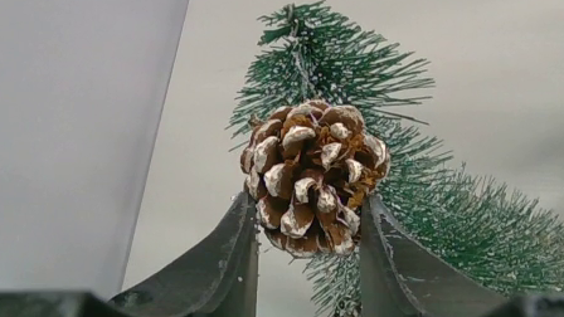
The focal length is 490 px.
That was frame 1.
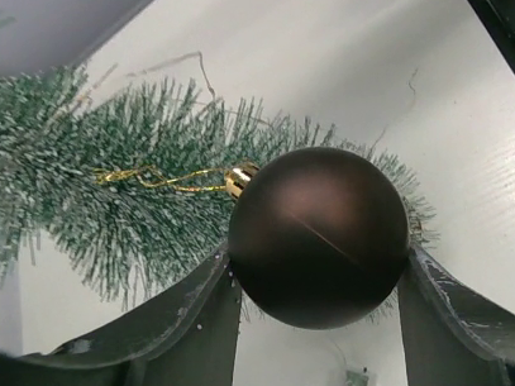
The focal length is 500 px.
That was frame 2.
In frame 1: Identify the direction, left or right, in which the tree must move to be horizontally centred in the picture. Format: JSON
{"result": "left"}
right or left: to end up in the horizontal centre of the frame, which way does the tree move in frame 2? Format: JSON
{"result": "right"}
